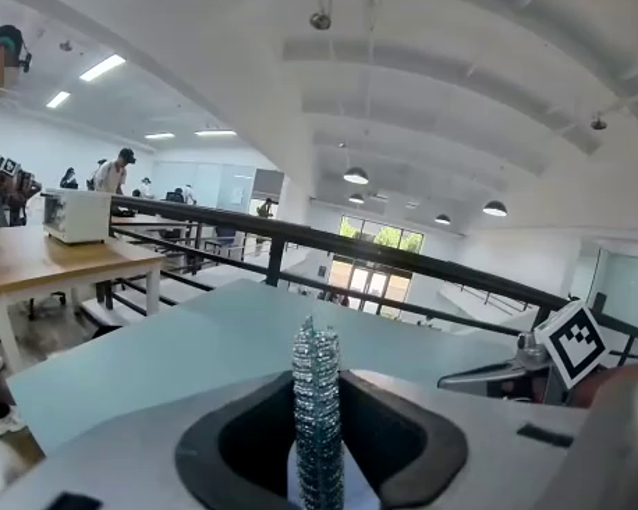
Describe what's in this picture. A wrist or gripper camera view of a shiny, ridged silvery object standing up in front of a dark gripper part, with a pale table, a black-and-white marker, a railing and a bright white workspace with people behind.
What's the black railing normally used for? Stopping people from falling.
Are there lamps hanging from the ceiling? Yes, several.
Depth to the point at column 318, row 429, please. From where the picture was taken, the point at column 318, row 429 is about 0.08 m away.
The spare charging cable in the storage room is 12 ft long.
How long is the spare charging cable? 12 ft
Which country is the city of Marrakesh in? Marrakesh is in Morocco.
